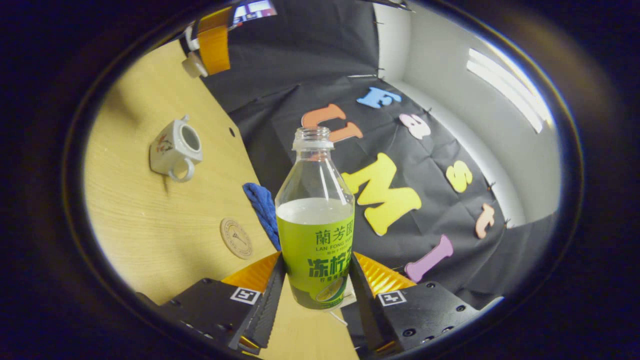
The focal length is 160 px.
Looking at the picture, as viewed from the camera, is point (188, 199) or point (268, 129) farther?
point (268, 129)

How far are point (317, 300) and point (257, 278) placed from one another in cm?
6.5

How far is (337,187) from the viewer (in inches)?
4.32

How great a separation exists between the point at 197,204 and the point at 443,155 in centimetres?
128.6

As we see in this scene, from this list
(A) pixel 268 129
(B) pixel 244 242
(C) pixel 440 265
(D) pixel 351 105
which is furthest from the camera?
(D) pixel 351 105

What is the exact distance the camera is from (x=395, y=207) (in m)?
0.695

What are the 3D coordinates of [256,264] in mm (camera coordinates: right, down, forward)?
(-52, 74, 106)

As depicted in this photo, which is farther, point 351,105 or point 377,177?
point 351,105

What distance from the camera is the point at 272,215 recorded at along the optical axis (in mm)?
514

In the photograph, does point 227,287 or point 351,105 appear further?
point 351,105

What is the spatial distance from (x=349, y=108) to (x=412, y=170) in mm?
622

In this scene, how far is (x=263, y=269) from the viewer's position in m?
0.101

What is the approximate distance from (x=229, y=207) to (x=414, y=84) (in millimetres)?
2992

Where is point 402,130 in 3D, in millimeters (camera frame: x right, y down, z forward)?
(545, -410, 929)

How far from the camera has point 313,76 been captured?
1026 millimetres

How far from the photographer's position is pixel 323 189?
106 mm

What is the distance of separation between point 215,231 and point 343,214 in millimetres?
249

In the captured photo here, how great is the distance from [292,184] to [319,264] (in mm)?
69

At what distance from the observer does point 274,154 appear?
794 mm

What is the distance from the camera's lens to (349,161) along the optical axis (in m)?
0.795

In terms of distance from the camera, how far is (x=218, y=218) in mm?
259

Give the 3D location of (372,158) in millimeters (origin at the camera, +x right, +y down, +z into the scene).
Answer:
(273, -155, 813)

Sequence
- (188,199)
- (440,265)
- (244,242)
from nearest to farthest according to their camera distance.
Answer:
(188,199) < (244,242) < (440,265)
